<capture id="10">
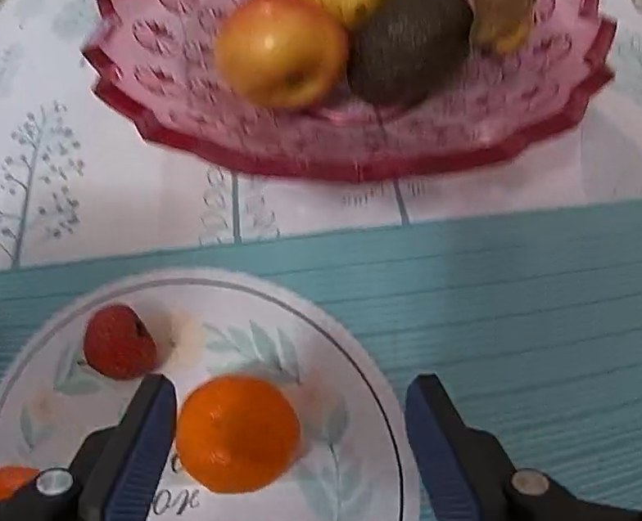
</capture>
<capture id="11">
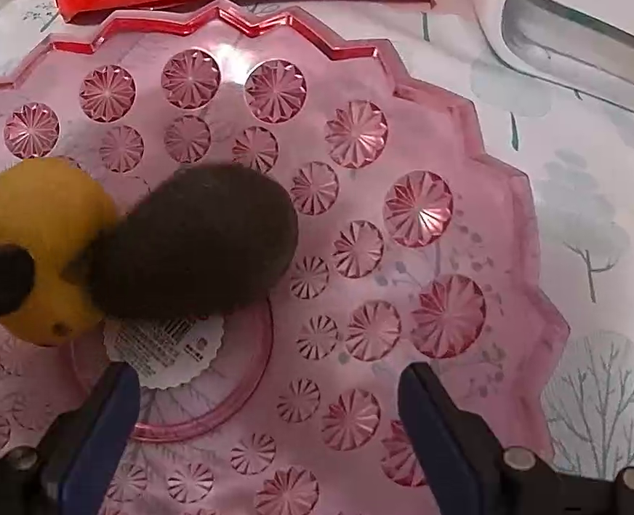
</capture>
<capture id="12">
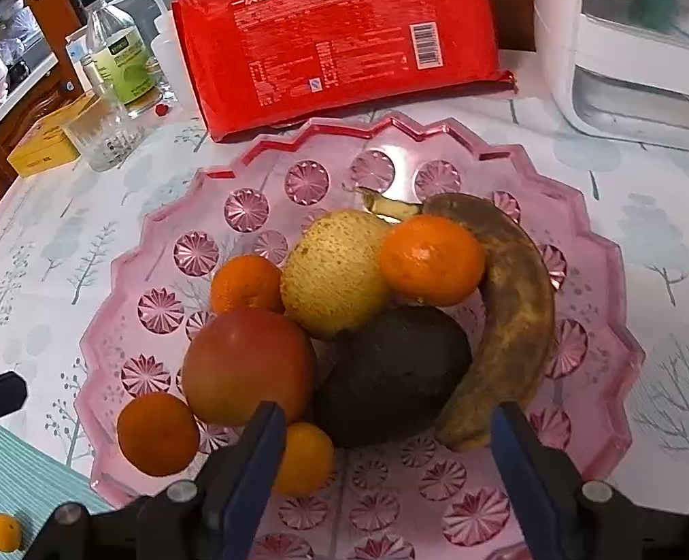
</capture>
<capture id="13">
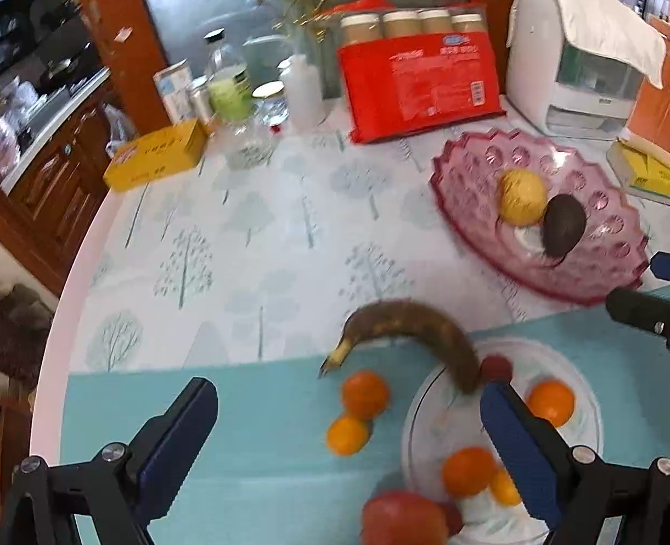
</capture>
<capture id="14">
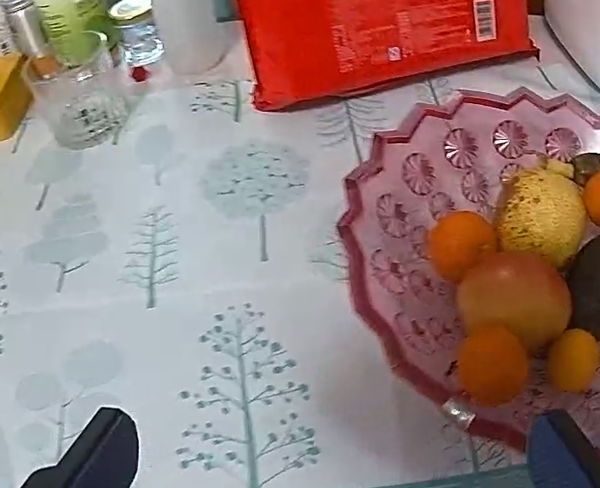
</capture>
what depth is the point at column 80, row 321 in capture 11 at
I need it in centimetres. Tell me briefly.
Around 13.9 centimeters.
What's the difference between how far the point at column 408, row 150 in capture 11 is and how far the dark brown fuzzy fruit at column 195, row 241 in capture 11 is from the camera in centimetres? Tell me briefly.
Estimated 3.7 centimeters.
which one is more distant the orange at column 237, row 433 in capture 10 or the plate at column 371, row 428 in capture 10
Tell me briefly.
The plate is the farther one.
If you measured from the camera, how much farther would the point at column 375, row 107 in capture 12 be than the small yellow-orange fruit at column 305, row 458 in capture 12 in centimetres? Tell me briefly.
Close to 20.1 centimeters.
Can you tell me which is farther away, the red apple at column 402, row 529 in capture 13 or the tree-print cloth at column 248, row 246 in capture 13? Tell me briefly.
That's the tree-print cloth.
